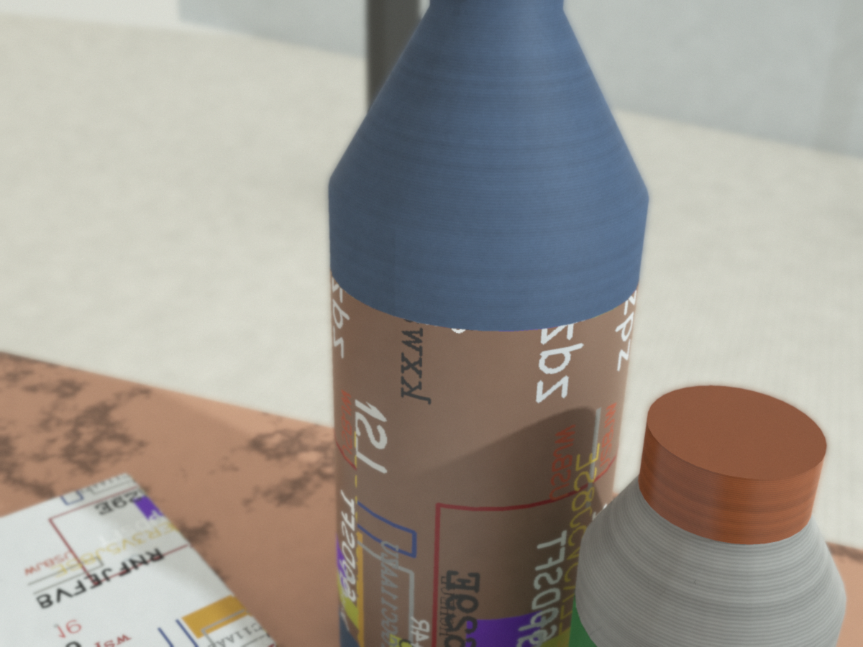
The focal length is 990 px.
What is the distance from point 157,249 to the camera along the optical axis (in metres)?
2.419

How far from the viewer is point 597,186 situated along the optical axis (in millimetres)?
183

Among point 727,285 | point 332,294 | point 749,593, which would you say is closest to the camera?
point 749,593

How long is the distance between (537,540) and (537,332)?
5.0cm

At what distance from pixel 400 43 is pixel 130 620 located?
2466 mm

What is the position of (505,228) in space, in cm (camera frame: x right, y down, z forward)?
(1.3, -1.7, 17.7)

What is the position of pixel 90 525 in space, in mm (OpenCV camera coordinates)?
(-95, 56, 273)

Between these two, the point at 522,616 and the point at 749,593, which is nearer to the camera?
the point at 749,593

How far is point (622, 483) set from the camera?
1.581m

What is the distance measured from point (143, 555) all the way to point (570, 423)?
0.424 feet

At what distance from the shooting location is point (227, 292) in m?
2.202

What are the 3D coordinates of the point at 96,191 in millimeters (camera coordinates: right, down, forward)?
(-951, -374, 2797)

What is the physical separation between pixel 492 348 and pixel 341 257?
0.036 metres

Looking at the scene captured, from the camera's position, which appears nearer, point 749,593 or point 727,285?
point 749,593

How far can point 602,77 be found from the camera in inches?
148.21

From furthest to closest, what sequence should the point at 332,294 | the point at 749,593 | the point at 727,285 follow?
the point at 727,285, the point at 332,294, the point at 749,593

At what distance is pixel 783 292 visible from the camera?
2.266 m

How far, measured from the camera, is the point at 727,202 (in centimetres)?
282.8

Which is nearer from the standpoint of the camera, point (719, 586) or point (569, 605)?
point (719, 586)

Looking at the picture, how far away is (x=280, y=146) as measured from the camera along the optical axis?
10.627 ft

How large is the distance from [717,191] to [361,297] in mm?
2878

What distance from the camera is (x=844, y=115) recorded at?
3.234 metres

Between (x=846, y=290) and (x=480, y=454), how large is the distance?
7.549 feet
